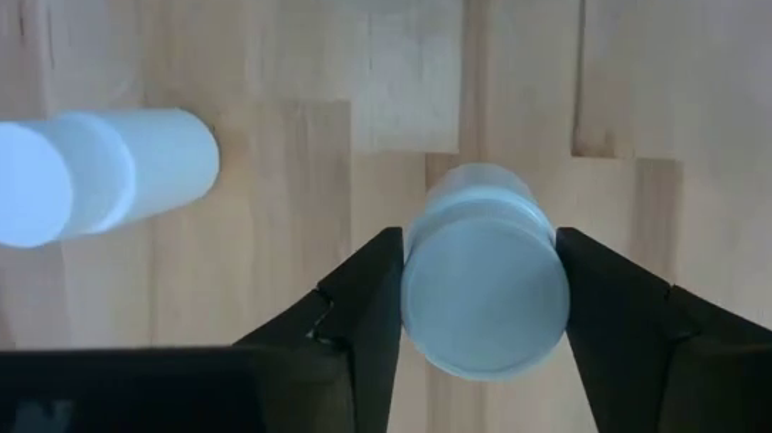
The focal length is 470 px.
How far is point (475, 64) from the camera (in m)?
0.181
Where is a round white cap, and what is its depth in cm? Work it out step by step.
Position in the image: (31, 178)
Endpoints: (33, 129), (33, 246)
Span in pixels = 246 − 129 = 117 px
Actual span ≈ 3.3 cm
Depth = focal length × actual span / span in pixels = 470 × 3.3 / 117 = 13.3 cm
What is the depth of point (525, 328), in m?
0.095
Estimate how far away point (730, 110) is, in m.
0.175
